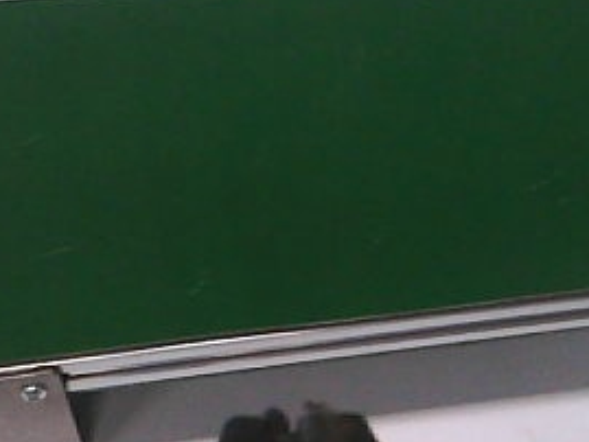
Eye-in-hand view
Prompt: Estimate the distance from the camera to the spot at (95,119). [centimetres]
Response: 36.5

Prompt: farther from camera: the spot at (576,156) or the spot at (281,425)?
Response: spot at (576,156)

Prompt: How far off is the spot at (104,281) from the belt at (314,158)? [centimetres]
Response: 8.1

